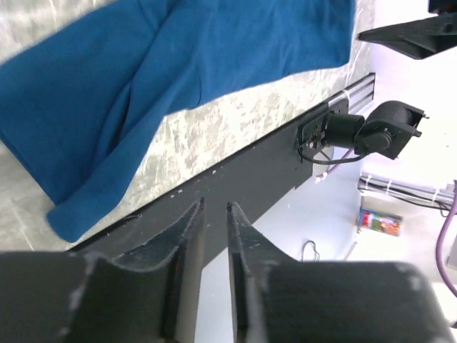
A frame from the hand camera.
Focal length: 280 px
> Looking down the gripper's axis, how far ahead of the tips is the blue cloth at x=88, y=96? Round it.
Close to 9 centimetres.
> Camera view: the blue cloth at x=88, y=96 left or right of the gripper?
Left.
